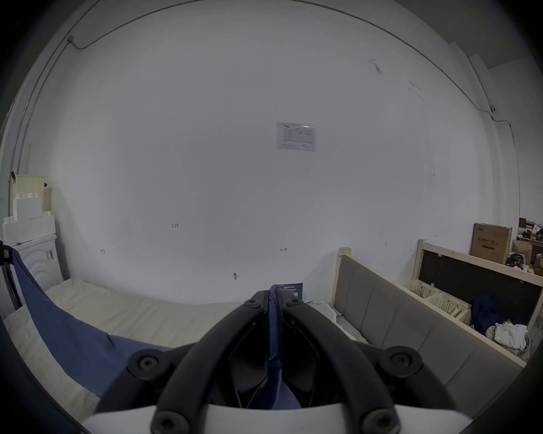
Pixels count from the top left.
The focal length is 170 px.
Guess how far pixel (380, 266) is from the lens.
~1.053 meters

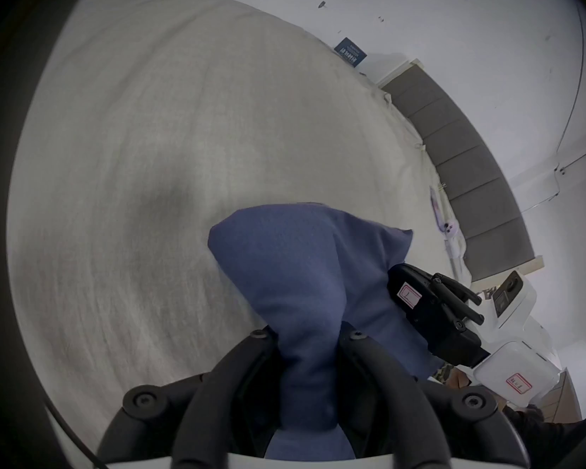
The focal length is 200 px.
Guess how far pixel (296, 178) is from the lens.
~0.185 meters

